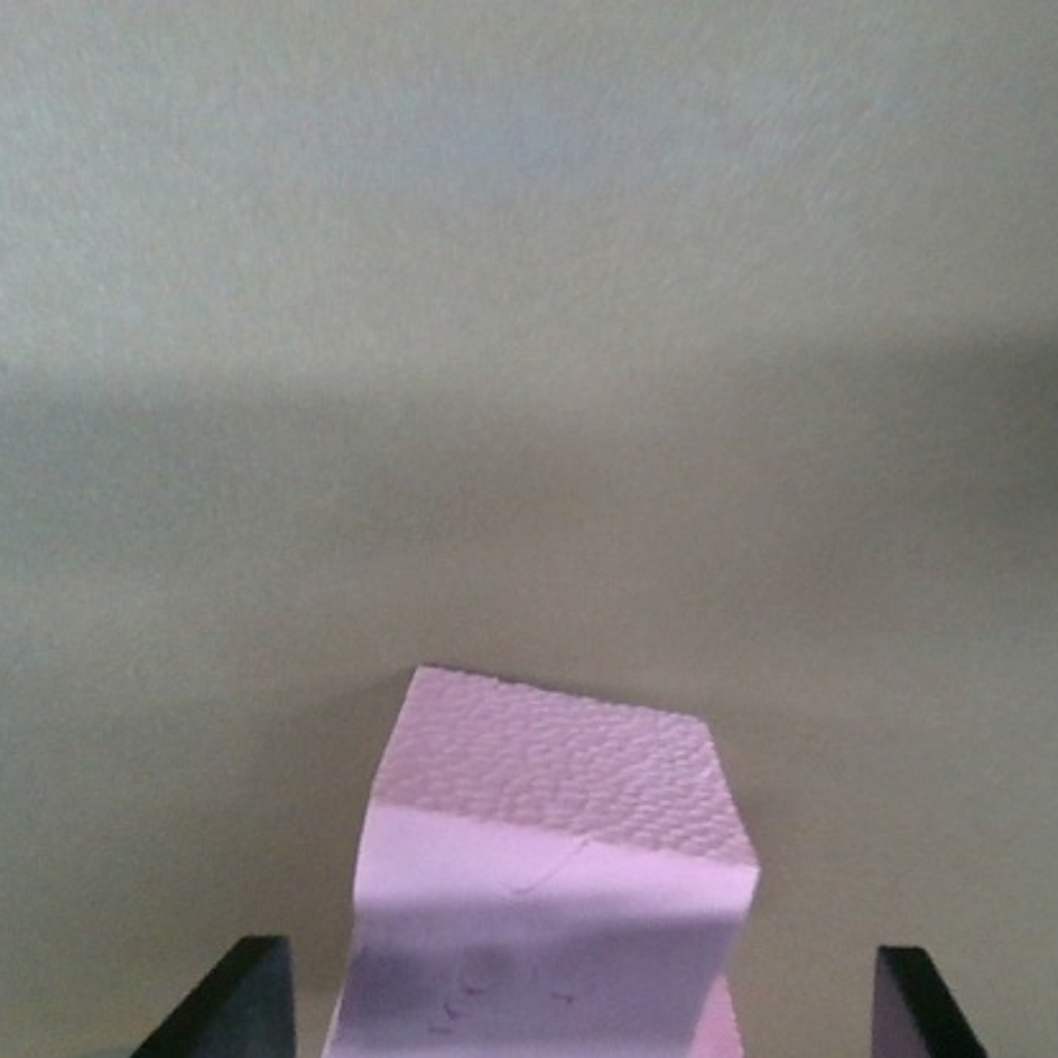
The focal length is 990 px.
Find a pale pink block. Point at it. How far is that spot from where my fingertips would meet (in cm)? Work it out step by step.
Where the fingertips would meet: pixel (585, 996), depth: about 16.4 cm
Pale pink block: pixel (551, 931), depth: about 14.5 cm
Ahead = object depth - fingertip depth = 14.5 - 16.4 = -1.9 cm
Right of the fingertips: about -0.4 cm
Down from the fingertips: about -1.7 cm
Straight-line distance = sqrt(ahead^2 + right^2 + down^2) = sqrt((-1.9)^2 + (-0.4)^2 + (-1.7)^2) = 2.6 cm
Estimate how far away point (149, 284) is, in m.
0.17
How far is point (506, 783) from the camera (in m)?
0.15
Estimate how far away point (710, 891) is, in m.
0.14
